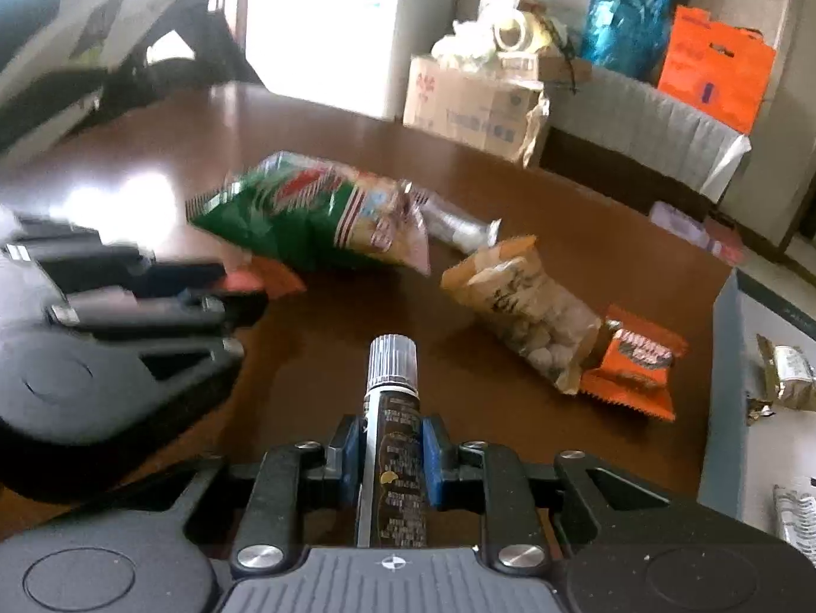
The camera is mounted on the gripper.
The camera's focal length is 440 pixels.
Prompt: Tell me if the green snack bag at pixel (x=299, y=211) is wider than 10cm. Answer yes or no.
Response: No.

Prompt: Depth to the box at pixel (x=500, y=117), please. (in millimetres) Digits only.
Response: 1321

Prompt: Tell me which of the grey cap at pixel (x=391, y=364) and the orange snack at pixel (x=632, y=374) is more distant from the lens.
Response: orange snack

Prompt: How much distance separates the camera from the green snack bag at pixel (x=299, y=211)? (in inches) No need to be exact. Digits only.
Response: 9

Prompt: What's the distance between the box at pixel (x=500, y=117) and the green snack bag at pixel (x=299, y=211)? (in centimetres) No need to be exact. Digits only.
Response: 131

